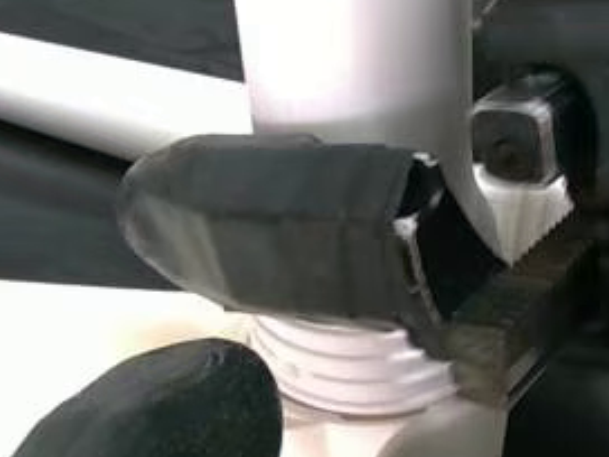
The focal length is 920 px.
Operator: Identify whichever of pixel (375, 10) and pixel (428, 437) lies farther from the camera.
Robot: pixel (428, 437)
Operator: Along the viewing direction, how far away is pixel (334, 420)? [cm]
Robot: 15
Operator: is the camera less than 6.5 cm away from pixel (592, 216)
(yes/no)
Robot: no
